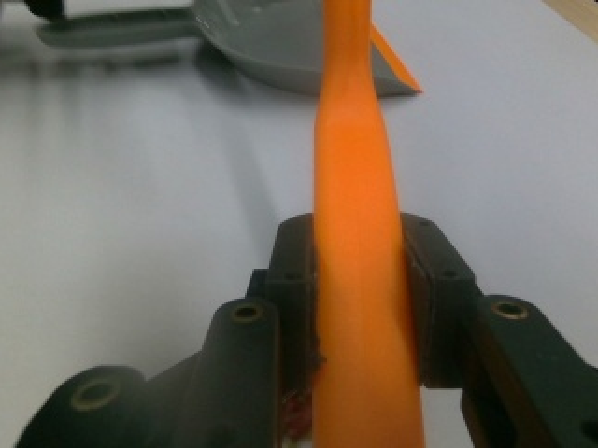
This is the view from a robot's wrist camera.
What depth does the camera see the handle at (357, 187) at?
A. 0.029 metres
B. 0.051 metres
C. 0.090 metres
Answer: C
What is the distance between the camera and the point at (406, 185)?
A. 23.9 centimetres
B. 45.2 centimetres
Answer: A
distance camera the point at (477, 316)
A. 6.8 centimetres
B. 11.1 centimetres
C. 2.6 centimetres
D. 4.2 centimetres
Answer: A
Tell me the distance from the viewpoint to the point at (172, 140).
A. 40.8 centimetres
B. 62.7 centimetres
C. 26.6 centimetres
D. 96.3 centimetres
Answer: C
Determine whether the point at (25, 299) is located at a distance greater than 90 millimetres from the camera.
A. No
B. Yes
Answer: B
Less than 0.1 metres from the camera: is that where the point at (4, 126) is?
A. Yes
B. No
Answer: B
